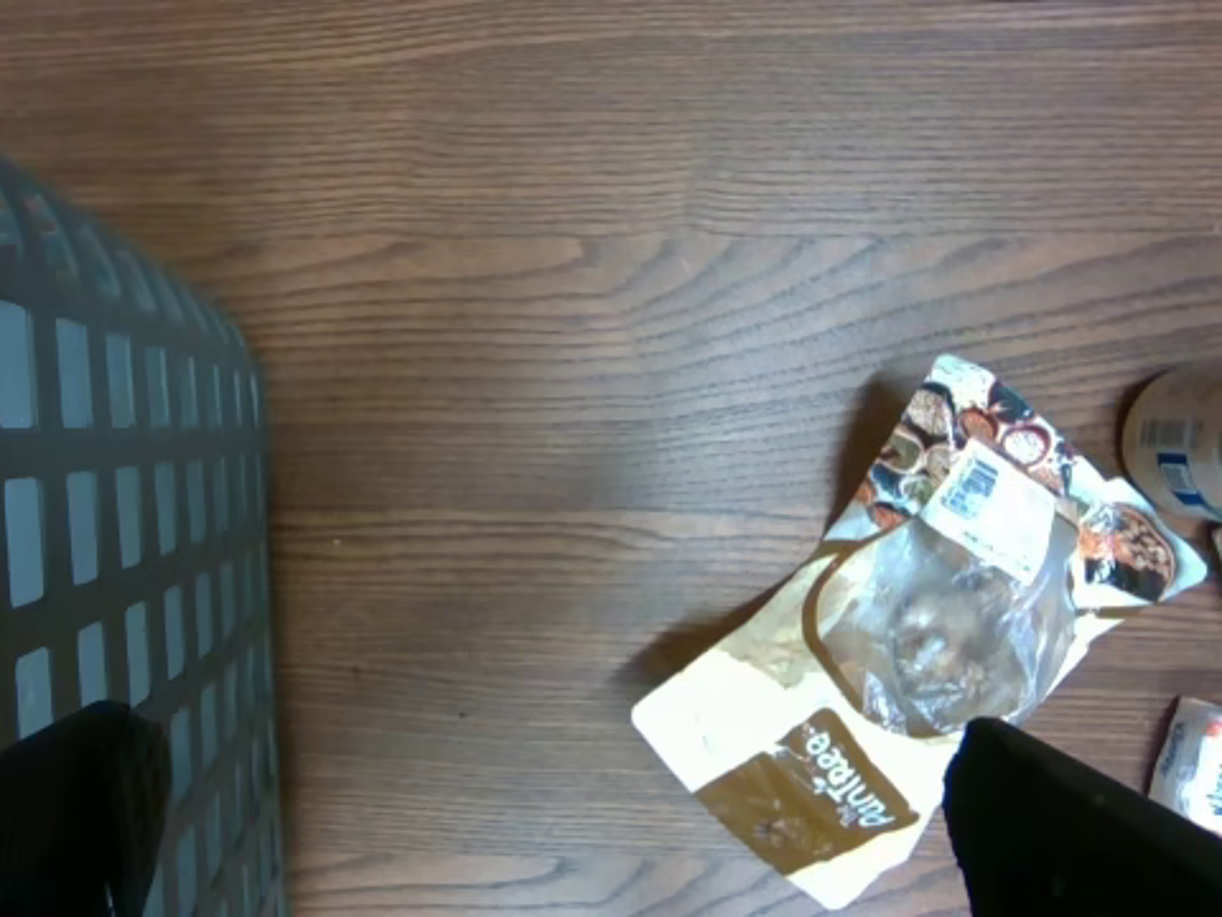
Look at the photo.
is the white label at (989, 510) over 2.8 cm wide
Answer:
Yep.
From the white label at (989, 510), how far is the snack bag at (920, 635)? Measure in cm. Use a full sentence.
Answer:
The real-world distance between the white label at (989, 510) and the snack bag at (920, 635) is approximately 5.8 cm.
